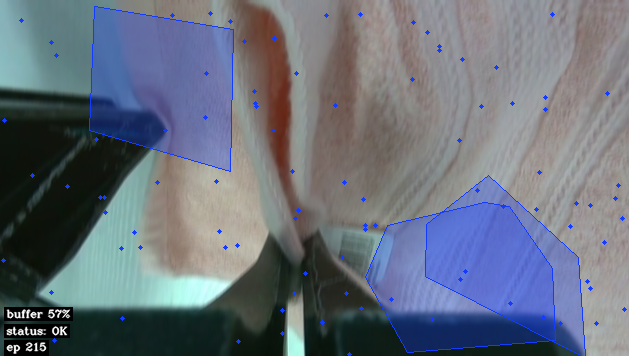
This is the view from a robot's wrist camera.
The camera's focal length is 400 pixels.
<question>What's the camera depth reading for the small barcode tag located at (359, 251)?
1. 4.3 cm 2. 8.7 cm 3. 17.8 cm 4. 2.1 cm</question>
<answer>3. 17.8 cm</answer>
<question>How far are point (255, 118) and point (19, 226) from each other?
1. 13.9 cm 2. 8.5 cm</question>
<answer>2. 8.5 cm</answer>
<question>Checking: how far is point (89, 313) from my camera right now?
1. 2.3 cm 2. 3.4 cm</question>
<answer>2. 3.4 cm</answer>
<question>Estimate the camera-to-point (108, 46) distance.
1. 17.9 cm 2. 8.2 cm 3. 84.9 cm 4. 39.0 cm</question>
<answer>1. 17.9 cm</answer>
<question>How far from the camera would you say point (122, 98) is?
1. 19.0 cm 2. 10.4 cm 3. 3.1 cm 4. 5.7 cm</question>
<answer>1. 19.0 cm</answer>
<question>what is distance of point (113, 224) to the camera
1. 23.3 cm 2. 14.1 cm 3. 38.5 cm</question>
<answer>1. 23.3 cm</answer>
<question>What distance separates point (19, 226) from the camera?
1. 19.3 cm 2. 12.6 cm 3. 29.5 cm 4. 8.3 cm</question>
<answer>2. 12.6 cm</answer>
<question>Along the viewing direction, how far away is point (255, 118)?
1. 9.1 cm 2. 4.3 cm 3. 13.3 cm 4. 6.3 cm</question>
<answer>3. 13.3 cm</answer>
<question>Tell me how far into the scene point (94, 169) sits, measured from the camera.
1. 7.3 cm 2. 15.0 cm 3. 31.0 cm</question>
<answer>2. 15.0 cm</answer>
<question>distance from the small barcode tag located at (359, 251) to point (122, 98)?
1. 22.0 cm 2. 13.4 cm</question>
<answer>2. 13.4 cm</answer>
